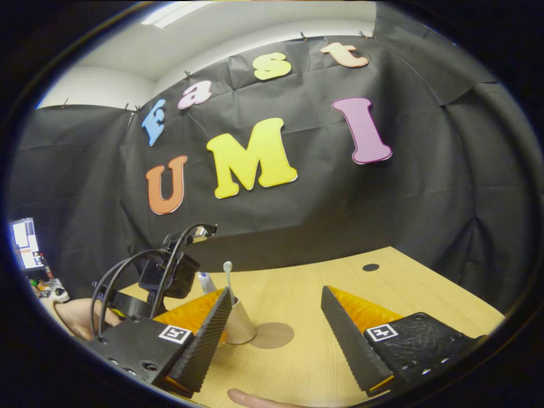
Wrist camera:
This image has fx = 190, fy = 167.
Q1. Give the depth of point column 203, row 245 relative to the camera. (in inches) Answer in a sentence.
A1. Point column 203, row 245 has a depth from the camera of 29.2 in.

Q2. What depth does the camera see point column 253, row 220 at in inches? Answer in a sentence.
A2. Relative to the camera, point column 253, row 220 sits at a depth of 27.4 in.

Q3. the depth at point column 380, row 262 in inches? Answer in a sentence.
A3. The depth at point column 380, row 262 is 19.1 in.

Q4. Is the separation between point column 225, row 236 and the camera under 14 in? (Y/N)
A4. N.

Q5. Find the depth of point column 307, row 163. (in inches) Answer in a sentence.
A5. The range from the camera to point column 307, row 163 is 25.1 in.

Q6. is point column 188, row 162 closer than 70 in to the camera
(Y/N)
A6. Y.

